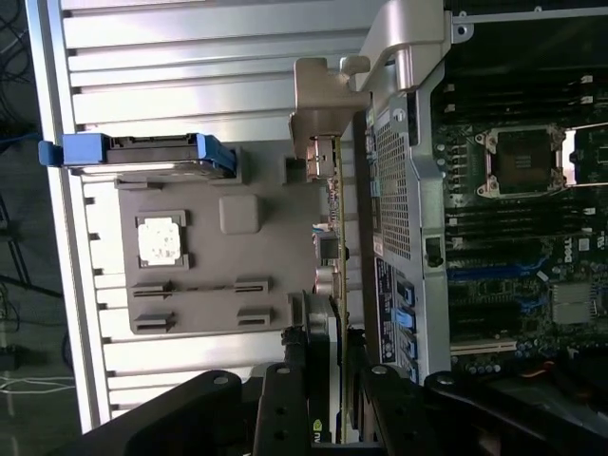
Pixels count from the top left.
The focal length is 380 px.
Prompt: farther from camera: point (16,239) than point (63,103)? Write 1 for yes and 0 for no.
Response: 1

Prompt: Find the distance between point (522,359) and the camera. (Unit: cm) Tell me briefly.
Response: Roughly 41.1 centimetres from the viewpoint.

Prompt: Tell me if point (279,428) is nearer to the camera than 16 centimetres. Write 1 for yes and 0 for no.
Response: 1

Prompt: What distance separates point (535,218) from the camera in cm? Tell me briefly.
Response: Roughly 40.2 centimetres from the viewpoint.

